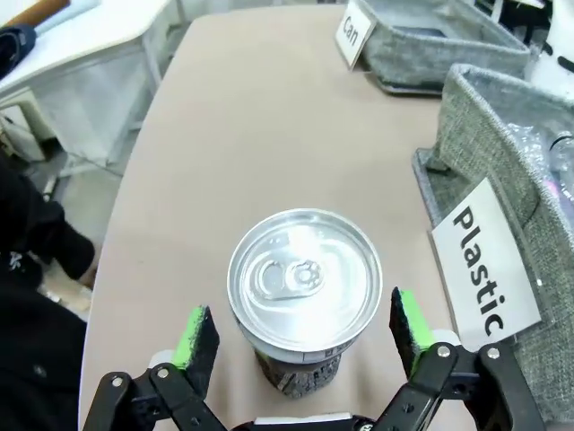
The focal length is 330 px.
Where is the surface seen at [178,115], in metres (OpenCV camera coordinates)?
(-0.136, -0.131, 0.378)

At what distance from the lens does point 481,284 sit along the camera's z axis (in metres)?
0.194

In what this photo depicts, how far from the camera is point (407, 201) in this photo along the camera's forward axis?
282 millimetres

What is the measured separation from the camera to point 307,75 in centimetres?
41.1

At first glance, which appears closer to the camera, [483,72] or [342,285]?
[342,285]

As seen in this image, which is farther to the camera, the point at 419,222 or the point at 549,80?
the point at 549,80

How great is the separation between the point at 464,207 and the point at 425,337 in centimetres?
15.2

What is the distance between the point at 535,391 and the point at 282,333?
0.165 metres

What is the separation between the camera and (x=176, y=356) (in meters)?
0.108

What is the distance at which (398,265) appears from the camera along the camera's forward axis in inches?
9.73

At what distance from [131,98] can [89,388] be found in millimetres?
2028

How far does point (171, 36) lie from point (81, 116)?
1.273 metres

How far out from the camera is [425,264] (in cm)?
24.6

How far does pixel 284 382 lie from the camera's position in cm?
17.1

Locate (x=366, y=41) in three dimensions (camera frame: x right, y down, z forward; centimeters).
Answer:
(10.5, -23.9, 38.3)

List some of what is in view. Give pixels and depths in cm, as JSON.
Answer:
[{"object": "can", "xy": [305, 283], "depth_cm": 10.8}]

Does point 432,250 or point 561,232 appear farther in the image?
point 432,250

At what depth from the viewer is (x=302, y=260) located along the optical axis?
11.3cm
